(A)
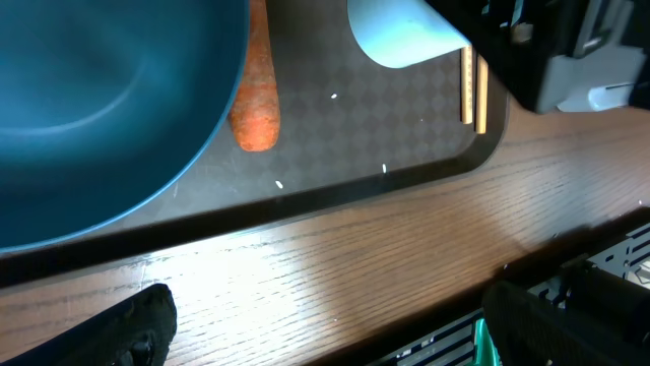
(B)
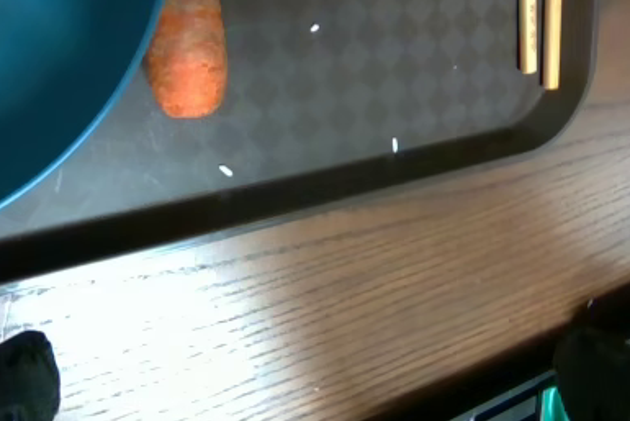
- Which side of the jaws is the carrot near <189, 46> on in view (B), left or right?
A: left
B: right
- A
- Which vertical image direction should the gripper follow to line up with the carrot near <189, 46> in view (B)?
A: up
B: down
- A
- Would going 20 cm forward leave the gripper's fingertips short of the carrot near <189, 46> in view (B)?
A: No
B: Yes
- A
